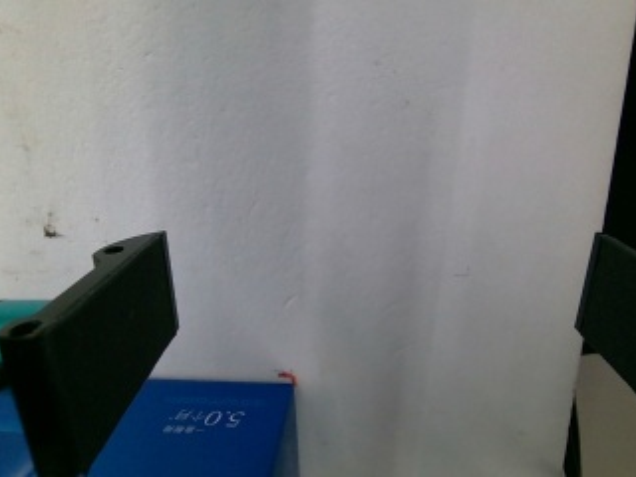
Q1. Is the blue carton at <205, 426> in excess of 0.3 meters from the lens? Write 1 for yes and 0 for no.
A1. 0

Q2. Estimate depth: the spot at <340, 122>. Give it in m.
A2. Depth: 0.187 meters.

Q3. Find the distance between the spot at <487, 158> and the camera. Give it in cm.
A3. Close to 18.5 centimeters.

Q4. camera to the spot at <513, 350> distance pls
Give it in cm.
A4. 21.1 centimeters or so.

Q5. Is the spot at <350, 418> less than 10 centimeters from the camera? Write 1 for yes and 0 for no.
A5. 0

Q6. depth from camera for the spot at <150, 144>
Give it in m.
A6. Roughly 0.197 meters from the viewpoint.

